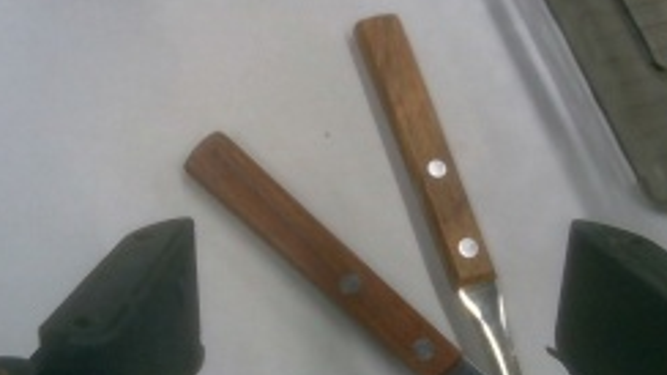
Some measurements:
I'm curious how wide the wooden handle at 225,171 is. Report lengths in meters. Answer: Around 0.013 meters across.
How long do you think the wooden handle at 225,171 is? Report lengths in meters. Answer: I make the wooden handle at 225,171 about 0.097 meters.
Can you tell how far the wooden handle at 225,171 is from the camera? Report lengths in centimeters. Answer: Estimated at 17.7 centimeters.
